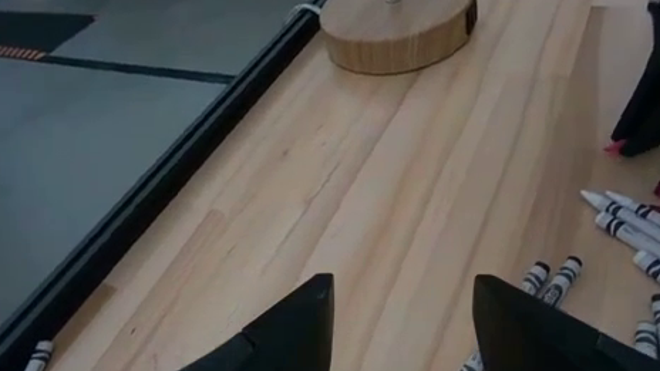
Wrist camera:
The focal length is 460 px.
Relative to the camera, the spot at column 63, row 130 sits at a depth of 2.23m.
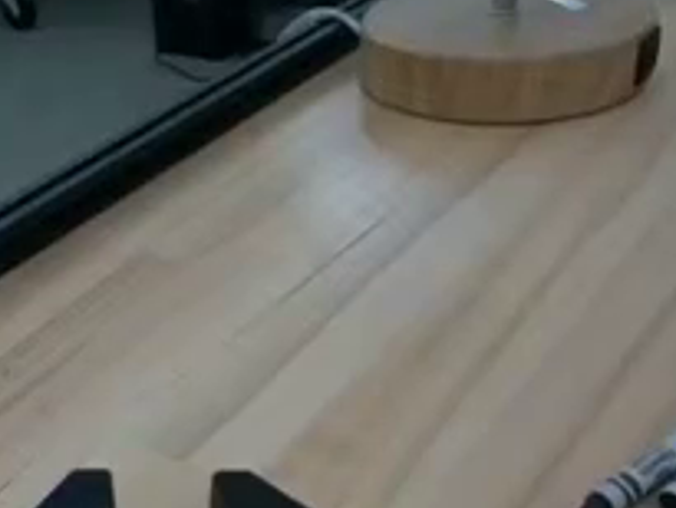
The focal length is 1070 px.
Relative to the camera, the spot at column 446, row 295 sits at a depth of 0.40m.
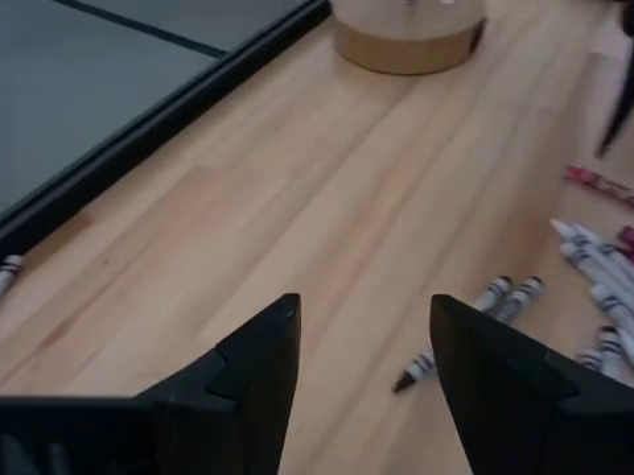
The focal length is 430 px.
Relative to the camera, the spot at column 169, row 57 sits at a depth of 2.05m.
